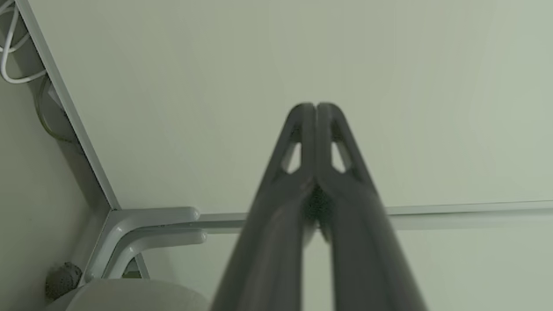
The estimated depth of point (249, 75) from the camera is 0.708 m.
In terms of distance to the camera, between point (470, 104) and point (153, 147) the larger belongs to point (153, 147).
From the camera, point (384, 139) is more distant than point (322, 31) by 0.139 m.
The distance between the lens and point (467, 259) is 1.002 m.
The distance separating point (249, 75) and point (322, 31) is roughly 0.145 m.
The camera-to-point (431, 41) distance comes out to 0.637 m.
